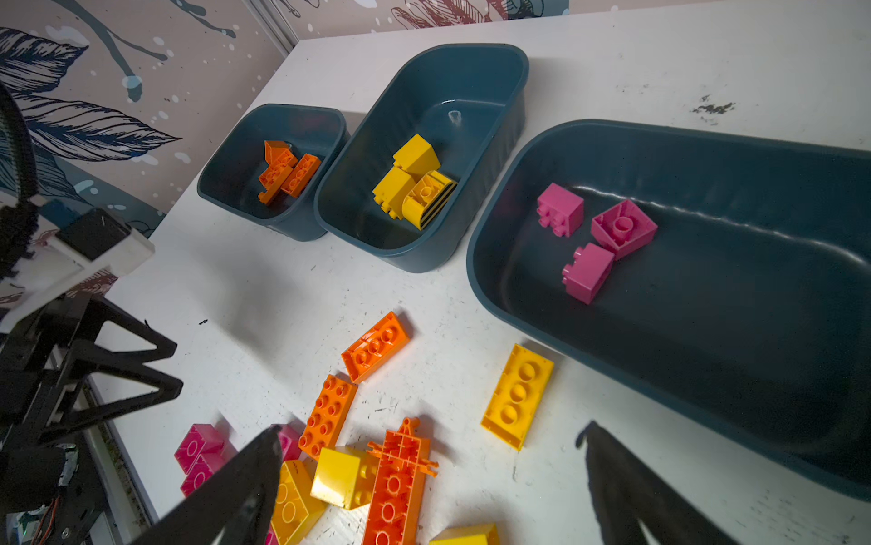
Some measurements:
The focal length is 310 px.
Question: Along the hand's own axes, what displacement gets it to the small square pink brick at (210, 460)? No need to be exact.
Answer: left by 22 cm, then down by 20 cm, then forward by 13 cm

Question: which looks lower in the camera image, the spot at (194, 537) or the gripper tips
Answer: the spot at (194, 537)

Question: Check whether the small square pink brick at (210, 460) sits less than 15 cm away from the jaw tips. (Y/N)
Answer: N

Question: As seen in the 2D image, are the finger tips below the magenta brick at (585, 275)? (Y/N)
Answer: Y

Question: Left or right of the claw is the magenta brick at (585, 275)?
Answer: right

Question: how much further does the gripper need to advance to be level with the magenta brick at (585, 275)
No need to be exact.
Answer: around 13 cm

